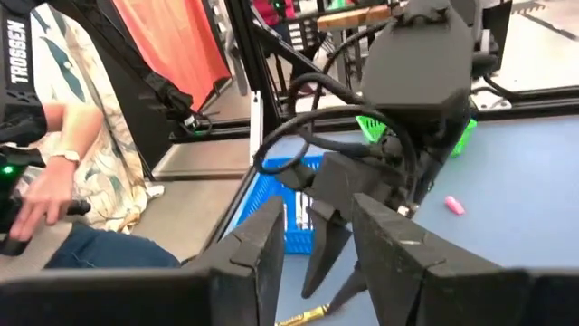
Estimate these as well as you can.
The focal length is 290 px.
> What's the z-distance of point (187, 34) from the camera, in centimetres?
312.0 centimetres
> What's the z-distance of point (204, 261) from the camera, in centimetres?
6.2 centimetres
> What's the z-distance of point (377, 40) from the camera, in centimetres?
18.7 centimetres
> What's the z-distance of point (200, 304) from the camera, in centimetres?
3.7 centimetres
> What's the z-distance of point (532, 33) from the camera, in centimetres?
287.9 centimetres
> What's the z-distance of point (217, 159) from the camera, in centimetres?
232.3 centimetres
